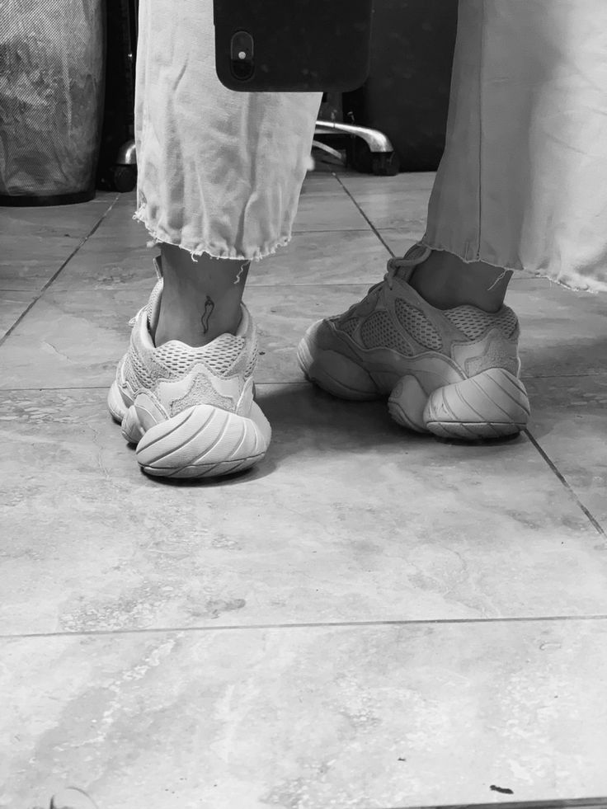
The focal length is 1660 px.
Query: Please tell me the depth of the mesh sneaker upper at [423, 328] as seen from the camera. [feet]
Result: 4.5 feet
